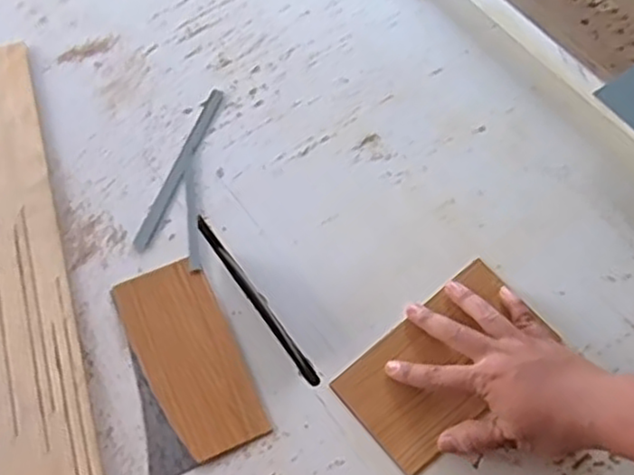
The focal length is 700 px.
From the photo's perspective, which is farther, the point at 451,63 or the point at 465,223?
the point at 451,63

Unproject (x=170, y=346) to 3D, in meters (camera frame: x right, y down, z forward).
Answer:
(-0.131, 0.097, 0.627)

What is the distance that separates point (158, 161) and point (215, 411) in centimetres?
26.3

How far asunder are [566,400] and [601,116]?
33.4 centimetres

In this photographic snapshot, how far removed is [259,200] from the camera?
2.258ft

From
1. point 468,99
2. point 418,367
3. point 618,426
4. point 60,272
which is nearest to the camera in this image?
point 618,426

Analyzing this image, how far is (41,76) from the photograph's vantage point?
75.6 cm

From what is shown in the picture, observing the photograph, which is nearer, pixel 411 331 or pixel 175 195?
pixel 411 331

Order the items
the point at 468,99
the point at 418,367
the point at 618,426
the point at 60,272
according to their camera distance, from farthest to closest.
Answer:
the point at 468,99 > the point at 60,272 > the point at 418,367 > the point at 618,426

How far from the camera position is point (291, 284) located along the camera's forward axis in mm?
651

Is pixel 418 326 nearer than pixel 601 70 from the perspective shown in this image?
Yes

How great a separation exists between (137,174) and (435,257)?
306 millimetres

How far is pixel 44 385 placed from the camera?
0.610 metres

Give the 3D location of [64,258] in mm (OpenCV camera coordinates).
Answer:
(-239, 20, 665)

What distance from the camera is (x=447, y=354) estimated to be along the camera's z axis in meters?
0.604

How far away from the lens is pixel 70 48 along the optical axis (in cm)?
77.4

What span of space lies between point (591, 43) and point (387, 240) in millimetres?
303

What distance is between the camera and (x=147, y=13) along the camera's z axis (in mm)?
792

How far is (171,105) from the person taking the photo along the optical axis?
29.14 inches

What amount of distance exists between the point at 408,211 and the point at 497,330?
6.04 inches

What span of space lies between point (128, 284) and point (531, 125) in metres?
0.429

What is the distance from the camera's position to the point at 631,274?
0.640 metres

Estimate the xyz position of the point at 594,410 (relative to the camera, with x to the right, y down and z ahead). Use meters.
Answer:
(0.195, 0.122, 0.494)
